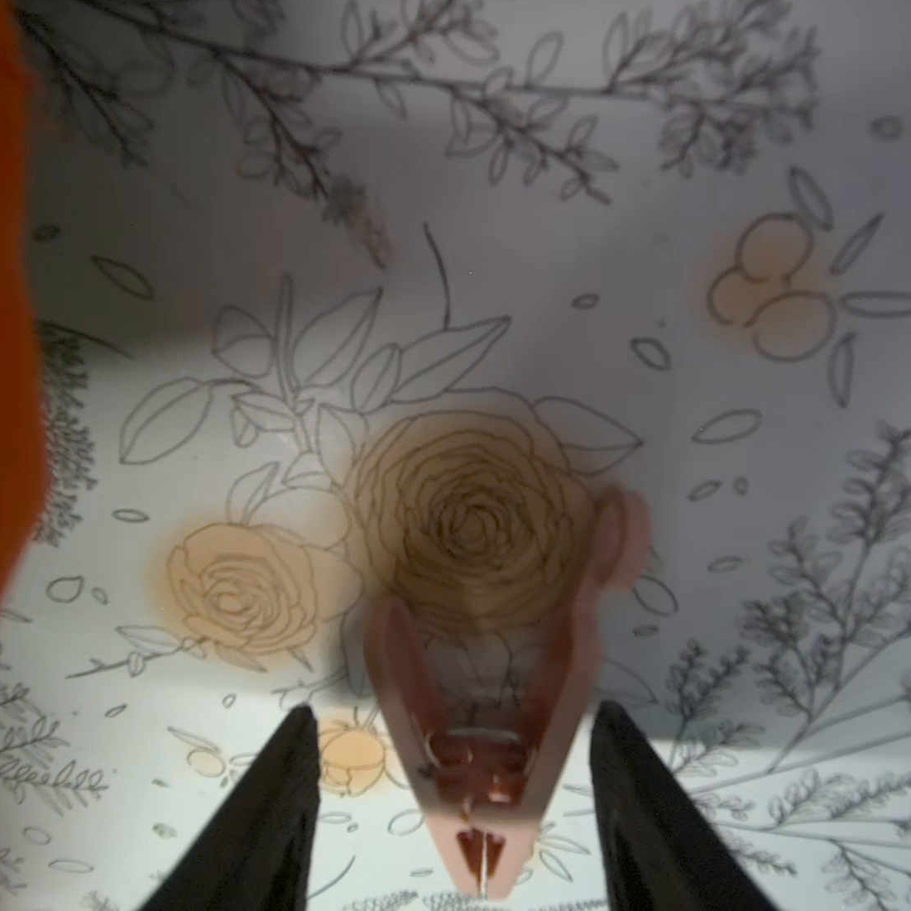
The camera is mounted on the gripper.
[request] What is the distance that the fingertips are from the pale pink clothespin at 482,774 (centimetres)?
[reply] roughly 1.2 cm
